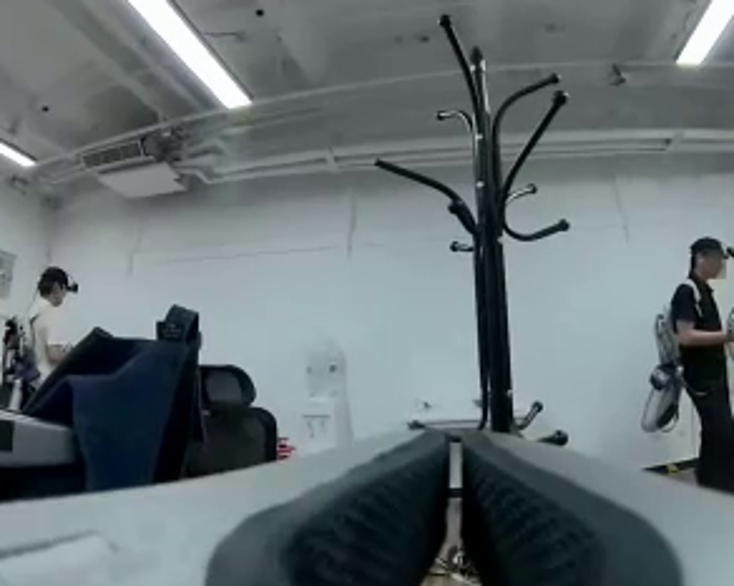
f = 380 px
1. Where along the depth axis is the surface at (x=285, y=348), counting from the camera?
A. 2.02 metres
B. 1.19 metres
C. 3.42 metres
C.
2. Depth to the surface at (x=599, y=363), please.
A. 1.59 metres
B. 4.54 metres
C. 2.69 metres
C.
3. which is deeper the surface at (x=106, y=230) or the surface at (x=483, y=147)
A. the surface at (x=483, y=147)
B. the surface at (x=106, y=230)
B.
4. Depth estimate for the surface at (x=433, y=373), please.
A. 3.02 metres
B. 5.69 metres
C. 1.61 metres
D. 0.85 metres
A.
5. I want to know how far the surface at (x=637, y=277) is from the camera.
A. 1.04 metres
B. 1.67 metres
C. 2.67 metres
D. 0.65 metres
C.
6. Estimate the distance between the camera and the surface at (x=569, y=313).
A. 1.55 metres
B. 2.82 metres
B.
